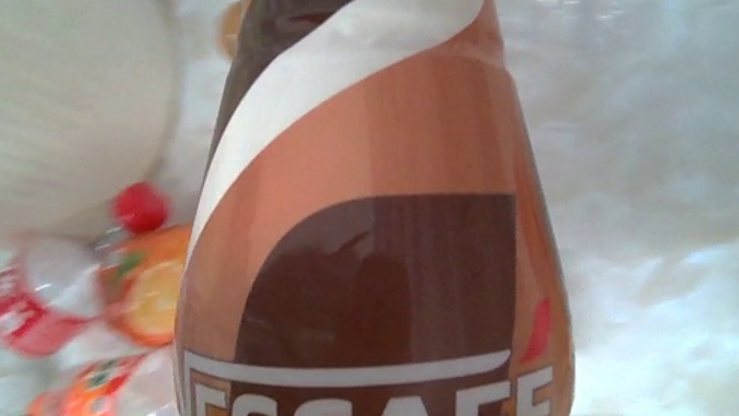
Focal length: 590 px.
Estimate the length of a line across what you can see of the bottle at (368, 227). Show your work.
True size ≈ 4.0 cm
Endpoints: (194, 229), (549, 226)
Size in the image = √((549 - 194)² + (229 - 226)²) = 355 px
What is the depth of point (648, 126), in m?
0.257
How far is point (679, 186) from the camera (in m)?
0.247
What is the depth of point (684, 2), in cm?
25.9
